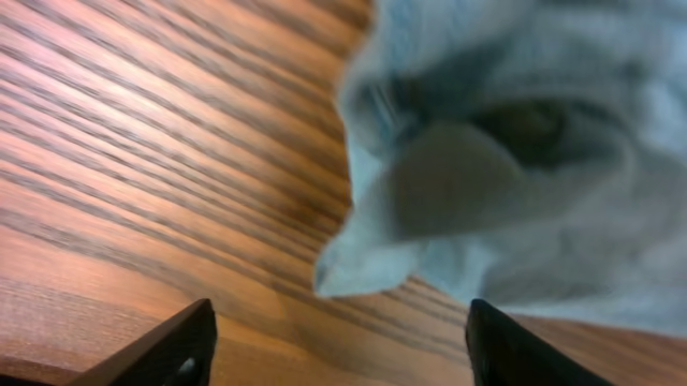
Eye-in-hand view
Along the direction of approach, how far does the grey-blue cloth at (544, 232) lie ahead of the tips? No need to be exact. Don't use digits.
Two centimetres.

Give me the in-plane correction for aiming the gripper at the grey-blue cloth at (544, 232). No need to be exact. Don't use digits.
Right six centimetres, up one centimetre.

